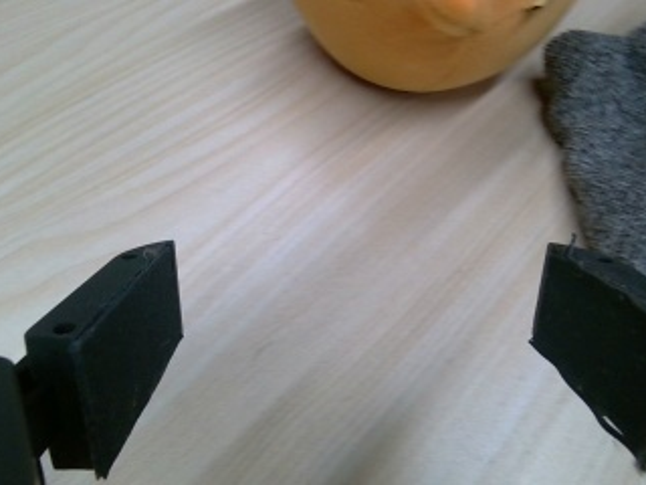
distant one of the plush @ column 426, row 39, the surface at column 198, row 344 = plush @ column 426, row 39
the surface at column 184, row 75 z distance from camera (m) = 0.213
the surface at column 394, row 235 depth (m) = 0.177
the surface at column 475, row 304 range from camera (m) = 0.164
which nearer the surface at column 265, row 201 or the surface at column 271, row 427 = surface at column 271, row 427
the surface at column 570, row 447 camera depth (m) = 0.140
